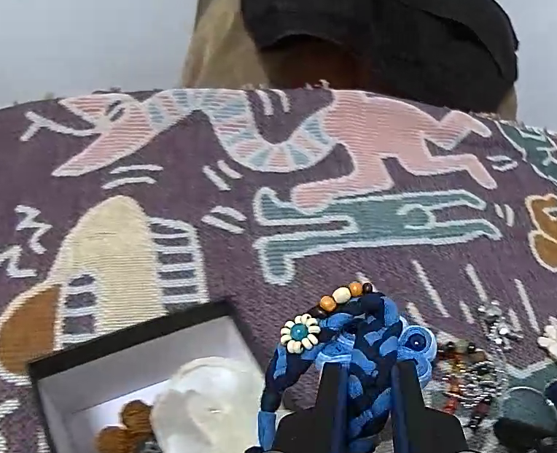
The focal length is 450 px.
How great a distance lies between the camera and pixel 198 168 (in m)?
0.37

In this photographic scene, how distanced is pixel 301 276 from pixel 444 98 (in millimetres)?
440

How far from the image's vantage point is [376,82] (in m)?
0.64

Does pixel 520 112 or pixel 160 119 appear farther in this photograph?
pixel 520 112

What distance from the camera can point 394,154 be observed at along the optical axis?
43.6 centimetres

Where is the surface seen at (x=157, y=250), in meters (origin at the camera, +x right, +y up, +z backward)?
(-0.084, -0.015, -0.302)

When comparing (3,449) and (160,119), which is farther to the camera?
(160,119)

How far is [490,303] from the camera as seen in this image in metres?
0.31

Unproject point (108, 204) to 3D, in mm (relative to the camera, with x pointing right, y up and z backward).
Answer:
(-130, 18, -326)

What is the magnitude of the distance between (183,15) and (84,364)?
5.187ft

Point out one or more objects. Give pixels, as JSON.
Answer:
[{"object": "blue braided bracelet", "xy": [355, 358]}]

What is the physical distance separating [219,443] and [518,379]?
20.8cm

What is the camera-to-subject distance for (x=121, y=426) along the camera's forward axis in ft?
0.64

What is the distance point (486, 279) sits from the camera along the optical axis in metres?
0.33

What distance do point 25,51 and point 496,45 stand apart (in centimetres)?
156.9

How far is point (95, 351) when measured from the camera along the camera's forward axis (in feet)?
0.61

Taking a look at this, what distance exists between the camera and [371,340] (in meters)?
0.13

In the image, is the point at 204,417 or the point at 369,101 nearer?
the point at 204,417
